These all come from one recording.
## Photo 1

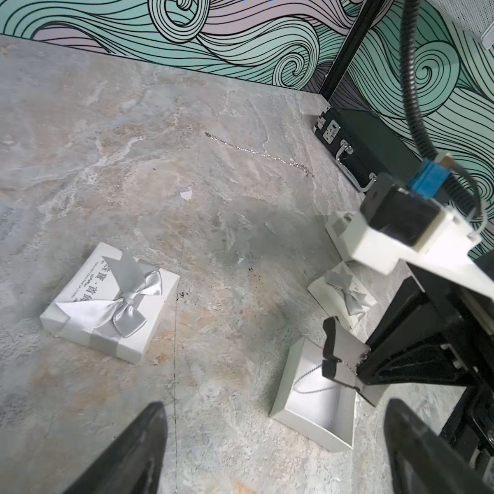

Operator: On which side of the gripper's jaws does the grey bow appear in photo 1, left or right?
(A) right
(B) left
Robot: (A) right
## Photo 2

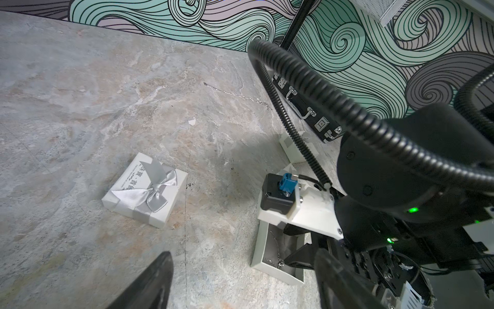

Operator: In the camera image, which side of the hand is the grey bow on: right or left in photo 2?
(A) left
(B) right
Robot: (A) left
